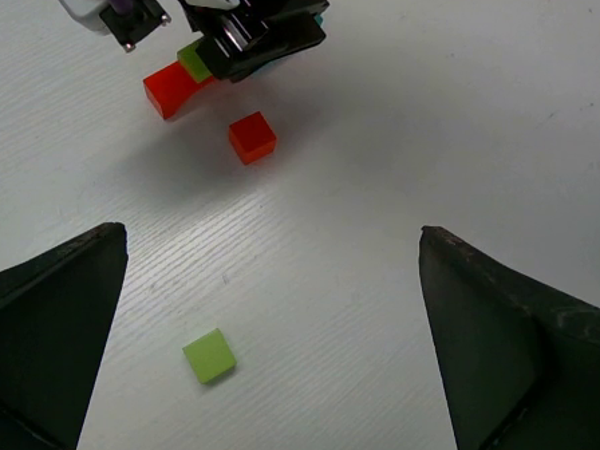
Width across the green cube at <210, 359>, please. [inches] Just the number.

1.0

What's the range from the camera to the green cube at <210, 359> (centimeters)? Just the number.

33.1

